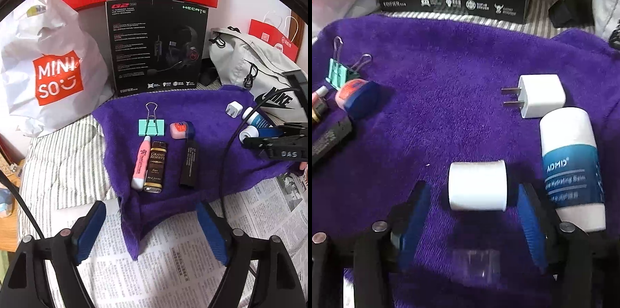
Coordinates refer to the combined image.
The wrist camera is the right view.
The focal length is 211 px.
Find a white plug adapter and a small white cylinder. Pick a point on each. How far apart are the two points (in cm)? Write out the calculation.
White plug adapter: at (540, 96), depth ≈ 13.7 cm
Small white cylinder: at (478, 185), depth ≈ 10.9 cm
Difference in the image plane ≈ 6.8 cm
Depth difference = 13.7 − 10.9 = 2.8 cm
Distance = √(difference in the image plane² + depth difference²) = √(6.8² + 2.8²) = 7.4 cm
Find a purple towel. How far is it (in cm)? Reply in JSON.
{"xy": [441, 91], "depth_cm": 17.3}
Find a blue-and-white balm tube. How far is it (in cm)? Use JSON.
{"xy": [570, 166], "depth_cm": 10.4}
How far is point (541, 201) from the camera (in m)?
0.092
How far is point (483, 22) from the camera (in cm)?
23.2
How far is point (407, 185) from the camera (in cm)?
13.7
